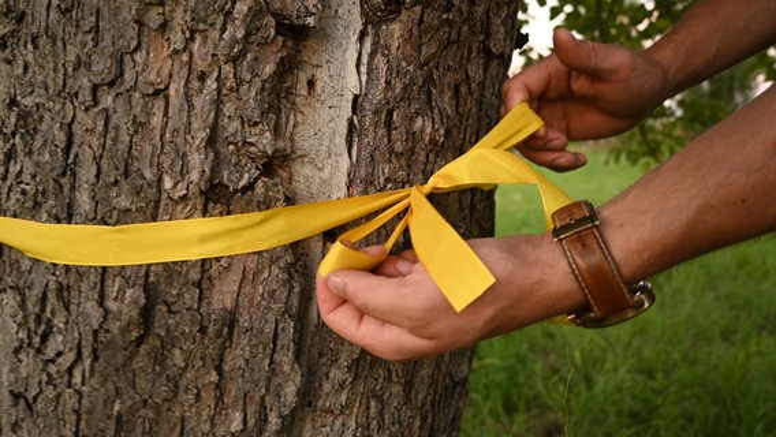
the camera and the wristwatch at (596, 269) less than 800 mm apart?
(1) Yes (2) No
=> (1)
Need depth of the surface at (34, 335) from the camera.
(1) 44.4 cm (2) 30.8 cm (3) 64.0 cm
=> (3)
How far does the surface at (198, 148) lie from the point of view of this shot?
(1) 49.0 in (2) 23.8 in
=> (2)
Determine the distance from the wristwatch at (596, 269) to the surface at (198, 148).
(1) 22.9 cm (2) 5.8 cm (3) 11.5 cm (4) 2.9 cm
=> (1)
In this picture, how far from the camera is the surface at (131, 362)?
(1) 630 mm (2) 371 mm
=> (1)
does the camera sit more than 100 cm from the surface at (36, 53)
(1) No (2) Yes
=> (1)
